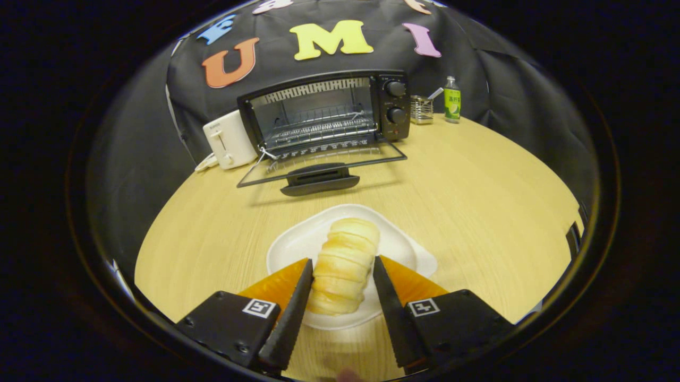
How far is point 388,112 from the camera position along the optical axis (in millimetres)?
285

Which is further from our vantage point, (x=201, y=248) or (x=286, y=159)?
(x=286, y=159)

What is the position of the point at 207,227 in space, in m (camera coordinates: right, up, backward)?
(-0.252, -0.062, -0.244)

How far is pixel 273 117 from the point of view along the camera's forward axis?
382 millimetres

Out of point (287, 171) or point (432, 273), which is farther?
point (287, 171)

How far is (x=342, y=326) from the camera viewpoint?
4.33 inches

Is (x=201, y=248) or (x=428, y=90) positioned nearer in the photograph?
(x=201, y=248)

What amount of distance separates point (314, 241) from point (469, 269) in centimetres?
18.7

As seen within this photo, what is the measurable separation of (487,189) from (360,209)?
21.9 cm

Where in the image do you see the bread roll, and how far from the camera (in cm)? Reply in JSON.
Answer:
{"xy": [343, 265], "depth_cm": 13.7}

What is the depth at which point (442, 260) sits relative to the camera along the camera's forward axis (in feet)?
0.511

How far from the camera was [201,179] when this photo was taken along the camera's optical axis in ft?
1.313

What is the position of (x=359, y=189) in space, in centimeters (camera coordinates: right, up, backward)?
(2.3, 1.4, -25.8)

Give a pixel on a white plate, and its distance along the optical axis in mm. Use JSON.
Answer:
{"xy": [289, 244], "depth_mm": 200}

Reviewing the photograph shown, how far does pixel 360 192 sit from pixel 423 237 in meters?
0.116

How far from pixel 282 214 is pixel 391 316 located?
212 millimetres

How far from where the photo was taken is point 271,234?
0.217 m

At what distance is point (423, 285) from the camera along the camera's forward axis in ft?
0.300

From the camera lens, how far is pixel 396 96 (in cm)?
25.5
